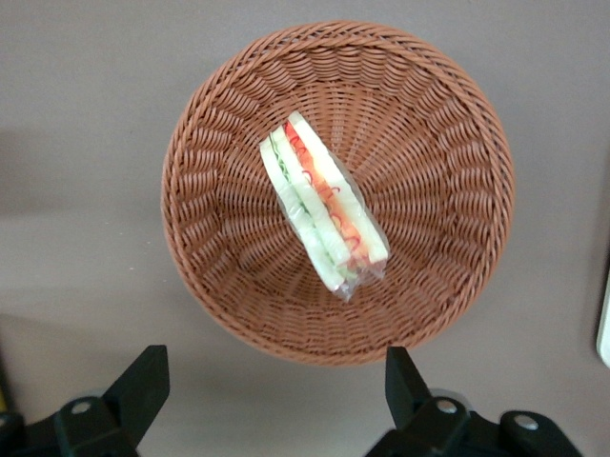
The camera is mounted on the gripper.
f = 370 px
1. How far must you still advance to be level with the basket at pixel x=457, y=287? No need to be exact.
about 16 centimetres
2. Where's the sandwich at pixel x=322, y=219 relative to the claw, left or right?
right
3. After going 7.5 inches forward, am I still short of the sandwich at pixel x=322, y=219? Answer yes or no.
no
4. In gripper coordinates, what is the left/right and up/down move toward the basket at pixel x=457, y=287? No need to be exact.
15 centimetres right and 2 centimetres down
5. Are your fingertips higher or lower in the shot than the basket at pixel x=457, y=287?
lower
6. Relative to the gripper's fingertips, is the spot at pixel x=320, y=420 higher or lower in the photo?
lower
